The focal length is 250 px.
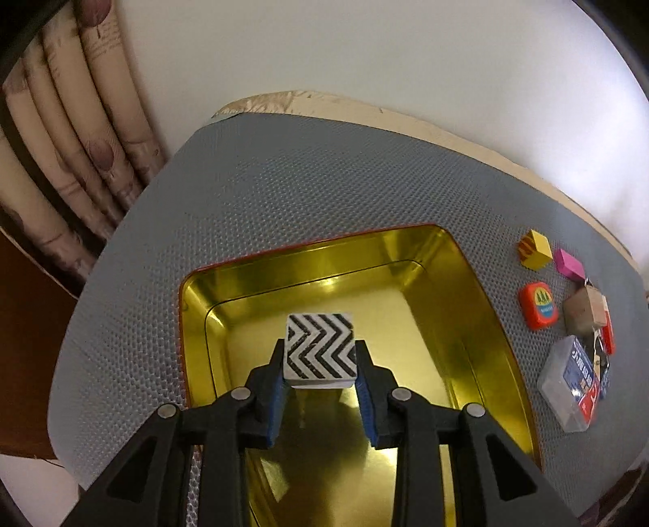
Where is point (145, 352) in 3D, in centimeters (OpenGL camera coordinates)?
(-13.6, -5.7, -15.2)

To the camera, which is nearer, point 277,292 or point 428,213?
point 277,292

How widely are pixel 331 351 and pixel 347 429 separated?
0.266ft

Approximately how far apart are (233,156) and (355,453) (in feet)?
1.058

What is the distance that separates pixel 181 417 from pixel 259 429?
2.7 cm

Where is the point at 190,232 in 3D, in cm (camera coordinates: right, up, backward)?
(-12.1, 4.3, -20.7)

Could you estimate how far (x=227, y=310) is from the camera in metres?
0.162

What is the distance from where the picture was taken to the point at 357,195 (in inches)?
9.37

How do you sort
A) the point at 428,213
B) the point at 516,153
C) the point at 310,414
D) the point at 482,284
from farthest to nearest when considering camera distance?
the point at 516,153, the point at 428,213, the point at 482,284, the point at 310,414

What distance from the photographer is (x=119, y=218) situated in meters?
0.454

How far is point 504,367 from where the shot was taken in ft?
0.401

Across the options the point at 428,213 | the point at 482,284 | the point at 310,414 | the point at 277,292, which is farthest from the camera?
the point at 428,213

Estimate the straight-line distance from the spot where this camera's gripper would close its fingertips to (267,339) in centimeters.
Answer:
4.8

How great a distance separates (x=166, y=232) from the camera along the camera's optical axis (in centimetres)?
20.7

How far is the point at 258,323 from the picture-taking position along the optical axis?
6.59 inches

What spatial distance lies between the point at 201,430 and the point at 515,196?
0.422m

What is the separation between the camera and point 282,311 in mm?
172

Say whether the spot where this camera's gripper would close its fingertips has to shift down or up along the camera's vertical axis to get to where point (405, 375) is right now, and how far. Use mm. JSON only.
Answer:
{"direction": "down", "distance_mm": 33}

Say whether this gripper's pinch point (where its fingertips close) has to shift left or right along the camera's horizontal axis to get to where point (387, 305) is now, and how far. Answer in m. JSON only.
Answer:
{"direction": "right", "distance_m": 0.050}

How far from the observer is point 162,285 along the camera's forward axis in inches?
7.05

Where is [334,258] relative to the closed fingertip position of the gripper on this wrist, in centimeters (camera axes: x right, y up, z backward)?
(1.0, 4.8, -3.5)

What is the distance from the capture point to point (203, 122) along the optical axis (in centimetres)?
41.9

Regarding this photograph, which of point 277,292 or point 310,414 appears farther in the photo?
point 277,292

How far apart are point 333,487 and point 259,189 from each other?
26.4 centimetres

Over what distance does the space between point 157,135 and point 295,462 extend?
69.5cm

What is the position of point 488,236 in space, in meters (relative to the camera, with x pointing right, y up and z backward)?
(0.184, 0.045, -0.224)

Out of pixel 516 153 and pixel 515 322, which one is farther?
pixel 516 153
